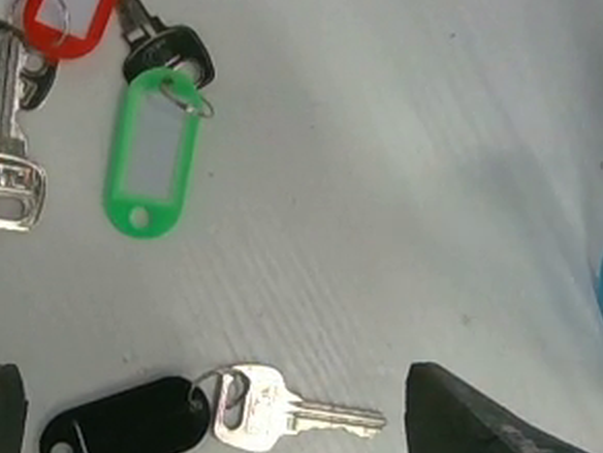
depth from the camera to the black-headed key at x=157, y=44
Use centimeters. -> Roughly 23 cm
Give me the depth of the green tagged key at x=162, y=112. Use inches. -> Roughly 9 in
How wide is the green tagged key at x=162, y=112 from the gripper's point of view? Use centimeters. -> Roughly 2 cm
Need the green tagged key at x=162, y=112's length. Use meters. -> Roughly 0.05 m
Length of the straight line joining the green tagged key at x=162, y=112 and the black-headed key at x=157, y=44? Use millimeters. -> Roughly 20 mm
